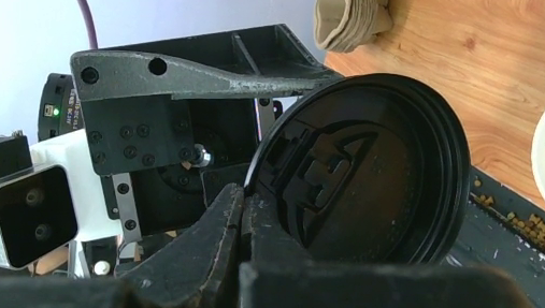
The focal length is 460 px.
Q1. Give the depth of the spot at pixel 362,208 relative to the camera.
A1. around 0.17 m

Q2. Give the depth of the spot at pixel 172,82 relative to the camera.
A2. around 0.19 m

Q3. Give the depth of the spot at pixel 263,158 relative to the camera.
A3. around 0.15 m

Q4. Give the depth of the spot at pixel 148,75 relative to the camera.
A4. around 0.20 m

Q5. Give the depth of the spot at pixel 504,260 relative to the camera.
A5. around 0.44 m

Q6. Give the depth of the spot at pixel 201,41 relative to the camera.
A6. around 0.22 m

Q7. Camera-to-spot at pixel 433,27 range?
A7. around 0.56 m

